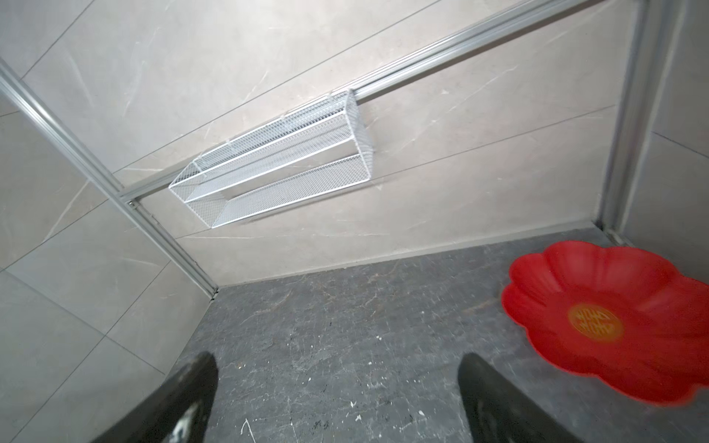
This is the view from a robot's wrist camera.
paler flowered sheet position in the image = Paler flowered sheet not found.
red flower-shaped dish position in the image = (x=606, y=318)
